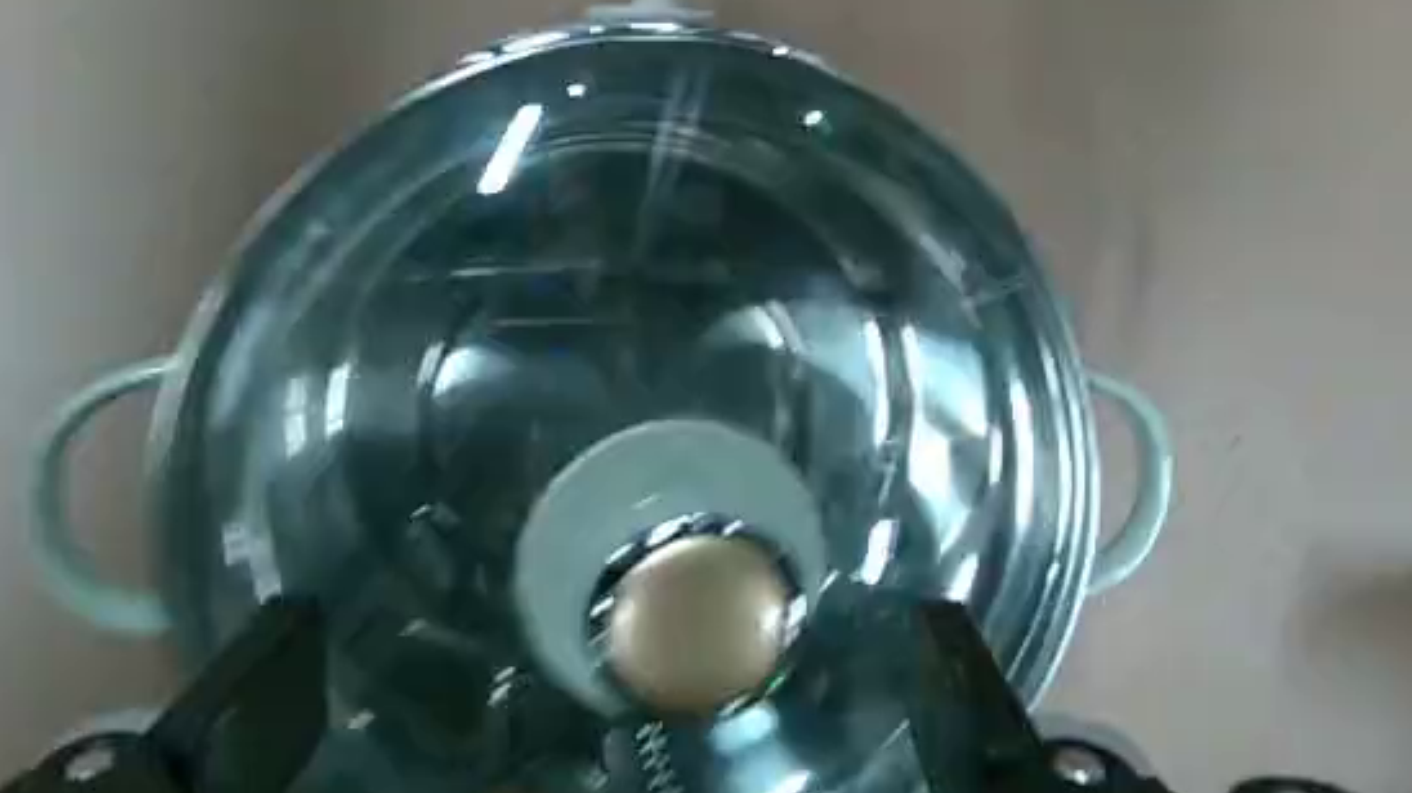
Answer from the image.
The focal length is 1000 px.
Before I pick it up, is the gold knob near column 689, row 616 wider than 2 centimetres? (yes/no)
yes
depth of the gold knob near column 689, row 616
19.6 centimetres
